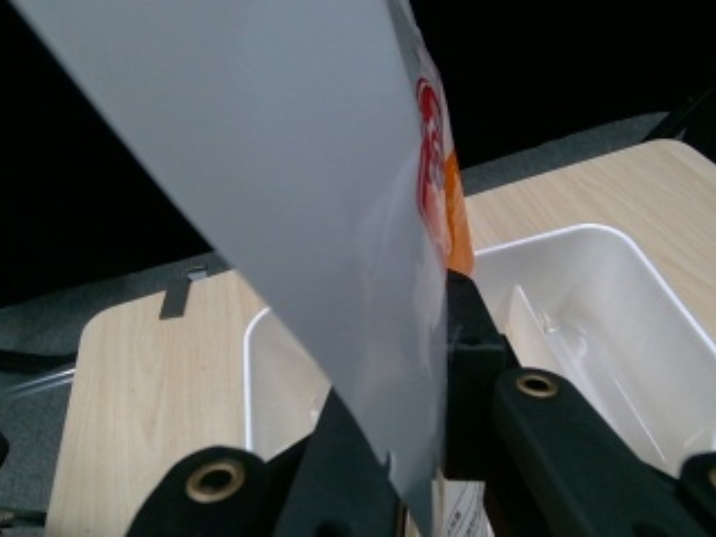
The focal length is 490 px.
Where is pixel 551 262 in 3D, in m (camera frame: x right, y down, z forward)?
(0.125, -0.004, 0.310)

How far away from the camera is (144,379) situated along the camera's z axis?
0.396m

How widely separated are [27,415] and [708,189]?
1453mm

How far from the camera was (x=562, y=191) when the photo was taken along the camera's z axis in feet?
1.485

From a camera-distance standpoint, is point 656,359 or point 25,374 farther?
point 25,374

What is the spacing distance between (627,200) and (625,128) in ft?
3.421

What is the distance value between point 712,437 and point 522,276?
0.132m

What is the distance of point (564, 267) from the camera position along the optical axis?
1.033 feet

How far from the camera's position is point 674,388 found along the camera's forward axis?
0.262m

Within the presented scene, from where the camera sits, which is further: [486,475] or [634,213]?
[634,213]

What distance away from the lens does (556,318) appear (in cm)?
34.6

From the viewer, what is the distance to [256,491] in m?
0.056

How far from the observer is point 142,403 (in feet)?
1.246

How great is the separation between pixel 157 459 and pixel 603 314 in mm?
324

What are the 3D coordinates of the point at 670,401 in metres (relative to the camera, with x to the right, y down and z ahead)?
(0.179, 0.076, 0.270)

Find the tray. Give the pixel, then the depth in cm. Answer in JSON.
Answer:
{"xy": [618, 325], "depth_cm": 30.9}

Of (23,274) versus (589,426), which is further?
(23,274)

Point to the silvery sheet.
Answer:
(271, 202)

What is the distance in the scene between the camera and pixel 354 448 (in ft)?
0.200
